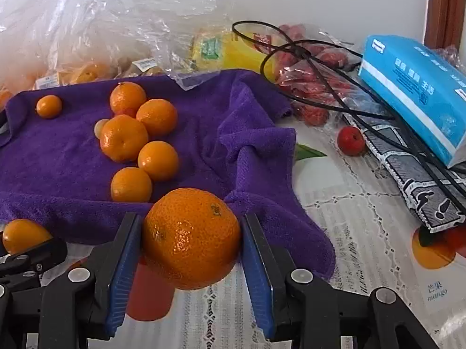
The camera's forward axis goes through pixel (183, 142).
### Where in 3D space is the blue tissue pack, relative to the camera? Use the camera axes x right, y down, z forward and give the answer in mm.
211, -44, 188

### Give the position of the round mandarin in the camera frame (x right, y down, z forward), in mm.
1, 32, 100

